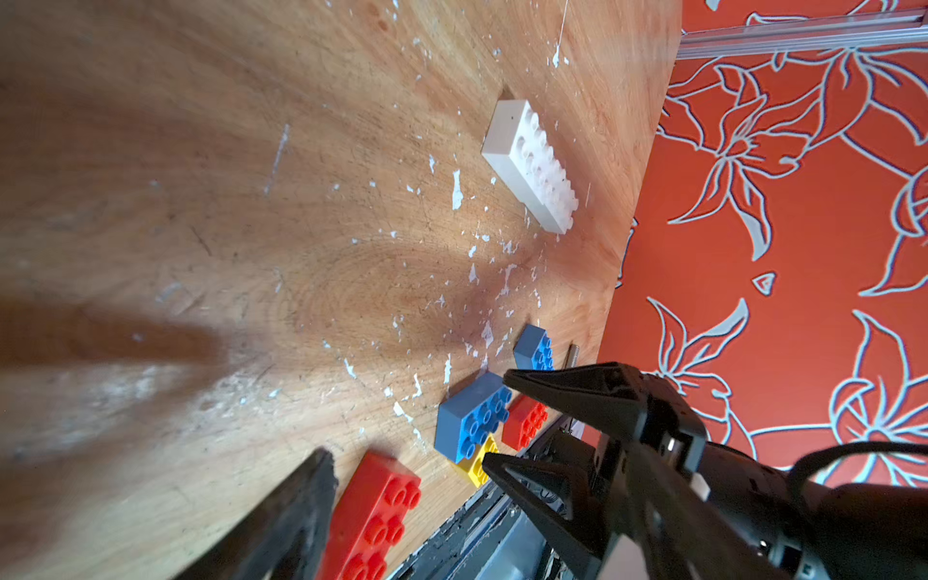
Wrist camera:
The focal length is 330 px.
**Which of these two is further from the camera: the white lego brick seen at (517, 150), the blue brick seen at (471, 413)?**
The farther one is the blue brick.

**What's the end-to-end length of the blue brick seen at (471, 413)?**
It measures roughly 6.2 centimetres.

